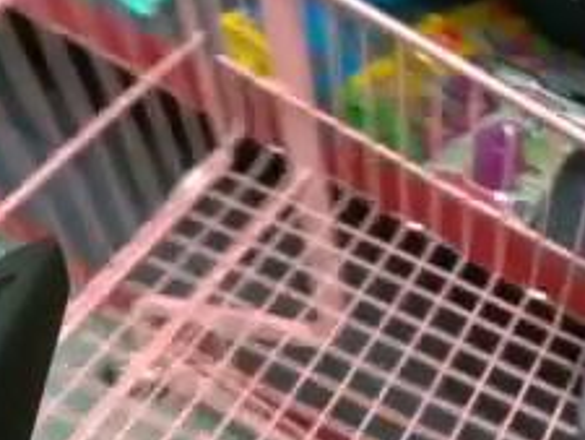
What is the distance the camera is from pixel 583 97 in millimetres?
818

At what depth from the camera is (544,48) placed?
856mm

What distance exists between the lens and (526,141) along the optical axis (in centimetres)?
73.5

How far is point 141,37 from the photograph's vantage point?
835mm
